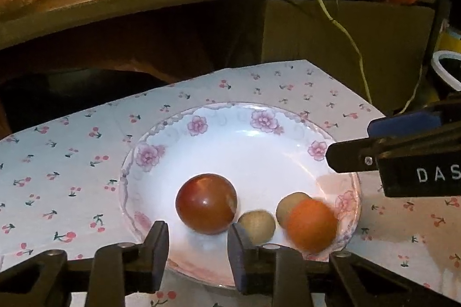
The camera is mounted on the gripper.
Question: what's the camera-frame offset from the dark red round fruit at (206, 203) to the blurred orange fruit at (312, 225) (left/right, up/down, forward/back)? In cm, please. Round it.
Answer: 7 to the right, 1 down, 2 back

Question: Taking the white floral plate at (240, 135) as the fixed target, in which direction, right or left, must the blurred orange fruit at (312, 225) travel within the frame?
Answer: left

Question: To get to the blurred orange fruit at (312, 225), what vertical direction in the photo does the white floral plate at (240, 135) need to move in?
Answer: down

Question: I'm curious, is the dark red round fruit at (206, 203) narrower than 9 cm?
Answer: Yes.

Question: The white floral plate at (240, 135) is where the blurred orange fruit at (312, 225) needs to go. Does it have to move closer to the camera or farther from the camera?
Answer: farther

